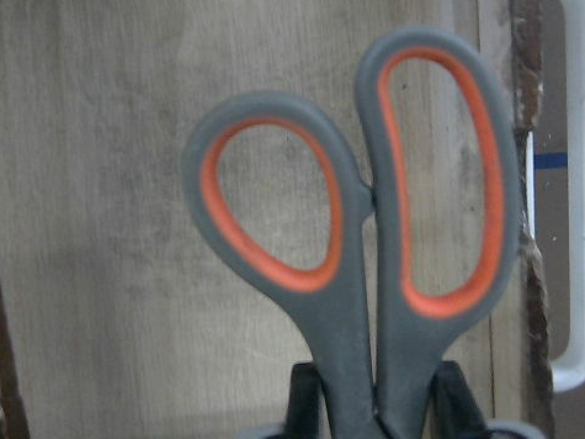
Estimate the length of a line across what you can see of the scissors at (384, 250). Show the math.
Actual size ≈ 6.7 cm
Edge pixels: (283, 310), (517, 173)
Size in pixels = √((517 - 283)² + (310 - 173)²) = 271 px
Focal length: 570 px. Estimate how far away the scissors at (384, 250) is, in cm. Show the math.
Depth = focal length × actual size / size in pixels = 570 × 6.7 / 271 = 14.1 cm
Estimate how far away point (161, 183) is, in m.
0.244
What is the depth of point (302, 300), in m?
0.142
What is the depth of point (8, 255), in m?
0.242
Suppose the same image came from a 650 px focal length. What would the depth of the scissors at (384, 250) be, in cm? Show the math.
Depth = focal length × actual size / size in pixels = 650 × 6.7 / 271 = 16.1 cm
